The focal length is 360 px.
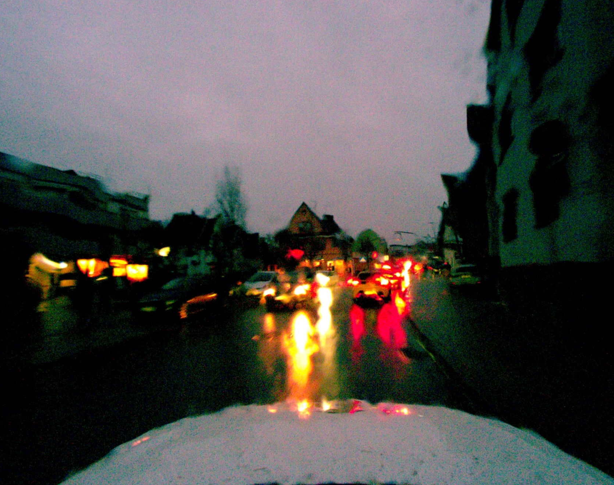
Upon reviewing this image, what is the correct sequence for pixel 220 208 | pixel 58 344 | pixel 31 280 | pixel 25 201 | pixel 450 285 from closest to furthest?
1. pixel 58 344
2. pixel 31 280
3. pixel 220 208
4. pixel 450 285
5. pixel 25 201

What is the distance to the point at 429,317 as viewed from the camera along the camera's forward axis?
10133 mm

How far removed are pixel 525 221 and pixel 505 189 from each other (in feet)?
9.84

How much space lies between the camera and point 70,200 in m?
32.5

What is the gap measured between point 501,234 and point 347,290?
6.55 meters

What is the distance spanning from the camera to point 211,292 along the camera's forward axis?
13.4 m

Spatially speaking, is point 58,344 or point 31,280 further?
point 31,280

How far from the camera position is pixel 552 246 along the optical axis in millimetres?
5651

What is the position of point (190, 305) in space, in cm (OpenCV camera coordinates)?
(-391, 212, 1222)

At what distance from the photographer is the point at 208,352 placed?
687 cm

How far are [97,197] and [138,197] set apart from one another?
550 cm

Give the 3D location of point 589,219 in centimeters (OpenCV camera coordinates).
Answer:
(415, -33, 504)

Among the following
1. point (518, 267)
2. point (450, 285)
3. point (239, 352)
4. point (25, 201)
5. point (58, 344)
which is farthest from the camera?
point (25, 201)

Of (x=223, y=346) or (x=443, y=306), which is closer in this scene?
(x=223, y=346)

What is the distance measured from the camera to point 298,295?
15176mm

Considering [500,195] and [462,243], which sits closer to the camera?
[500,195]

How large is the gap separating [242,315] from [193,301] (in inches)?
165

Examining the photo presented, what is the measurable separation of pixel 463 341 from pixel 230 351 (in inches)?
178

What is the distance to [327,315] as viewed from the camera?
11739 mm

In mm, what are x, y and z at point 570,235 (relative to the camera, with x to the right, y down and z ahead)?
(4420, -108, 5746)

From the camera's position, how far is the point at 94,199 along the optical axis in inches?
1387

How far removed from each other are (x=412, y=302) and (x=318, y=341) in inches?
338

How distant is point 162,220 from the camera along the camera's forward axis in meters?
21.3
